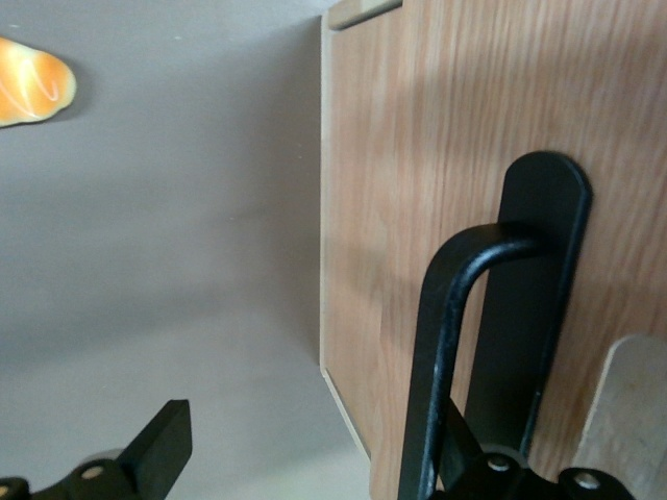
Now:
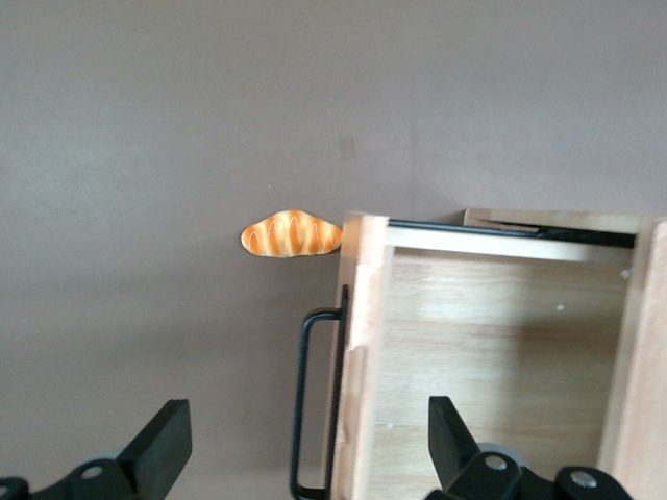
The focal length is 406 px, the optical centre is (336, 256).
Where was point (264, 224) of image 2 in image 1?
out of view
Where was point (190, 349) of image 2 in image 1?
out of view
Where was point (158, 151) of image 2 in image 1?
out of view
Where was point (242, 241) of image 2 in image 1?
out of view
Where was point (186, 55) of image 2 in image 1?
out of view
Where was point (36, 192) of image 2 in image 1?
out of view
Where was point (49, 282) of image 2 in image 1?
out of view
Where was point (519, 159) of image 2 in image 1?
out of view
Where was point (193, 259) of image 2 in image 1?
out of view
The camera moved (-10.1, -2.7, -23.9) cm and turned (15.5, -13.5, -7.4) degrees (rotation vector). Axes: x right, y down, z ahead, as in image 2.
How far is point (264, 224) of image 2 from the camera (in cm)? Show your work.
In image 1: out of view, so can't triangulate
Depth by eye ≈ 53.5 cm
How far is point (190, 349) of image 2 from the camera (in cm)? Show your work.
In image 1: out of view, so can't triangulate
Depth by eye ≈ 57.4 cm
